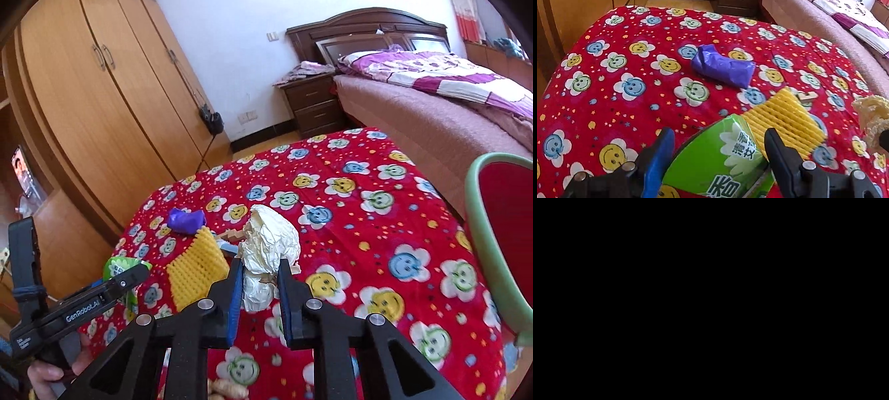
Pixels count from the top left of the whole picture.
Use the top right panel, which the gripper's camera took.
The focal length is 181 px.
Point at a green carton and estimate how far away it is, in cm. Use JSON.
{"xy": [718, 166], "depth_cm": 8.8}
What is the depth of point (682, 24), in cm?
30.4
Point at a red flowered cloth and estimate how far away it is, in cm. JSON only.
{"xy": [621, 95], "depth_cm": 18.0}
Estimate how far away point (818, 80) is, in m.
0.271
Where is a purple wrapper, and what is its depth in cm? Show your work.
Pixel: (723, 66)
Endpoints: (694, 54), (751, 79)
Size in pixels = √((751 - 694)² + (79 - 54)²) = 62 px
Actual size ≈ 7.5 cm
Distance = focal length × actual size / size in pixels = 181 × 7.5 / 62 = 21.9 cm
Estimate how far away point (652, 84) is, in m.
0.201
